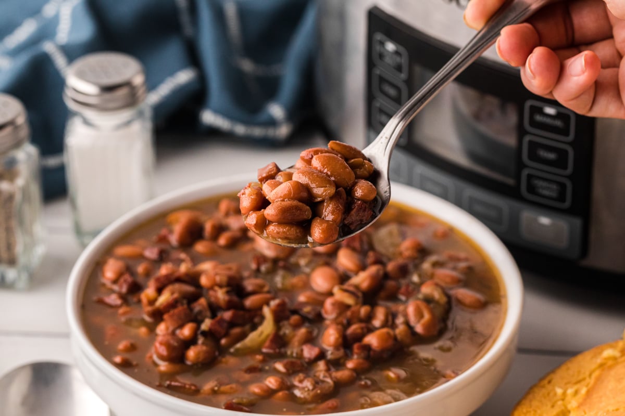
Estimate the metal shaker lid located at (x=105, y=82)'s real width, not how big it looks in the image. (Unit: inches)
1.5

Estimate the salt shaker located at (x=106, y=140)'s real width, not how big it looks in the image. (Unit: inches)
1.7

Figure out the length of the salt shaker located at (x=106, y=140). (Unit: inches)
3.7

